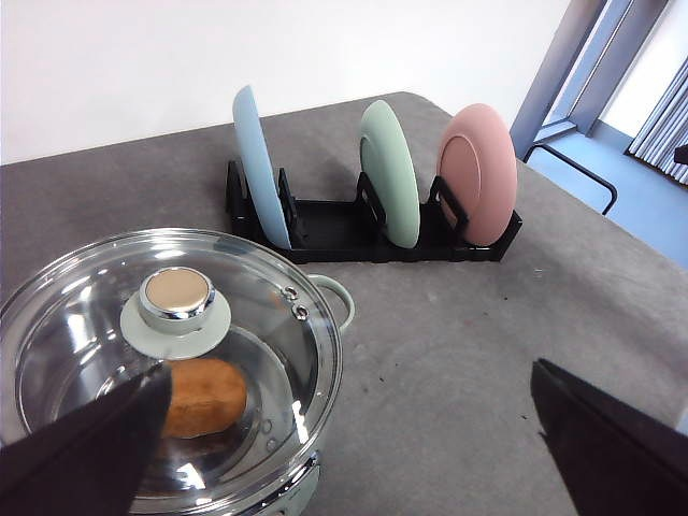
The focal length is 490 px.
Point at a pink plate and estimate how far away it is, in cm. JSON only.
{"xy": [478, 173], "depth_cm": 64.4}
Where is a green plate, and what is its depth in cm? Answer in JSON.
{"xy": [389, 186], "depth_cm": 59.8}
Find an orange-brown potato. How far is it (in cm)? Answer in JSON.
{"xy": [205, 397], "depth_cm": 37.4}
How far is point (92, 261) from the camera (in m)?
0.40
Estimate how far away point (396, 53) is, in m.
1.07
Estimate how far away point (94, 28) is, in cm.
62.9
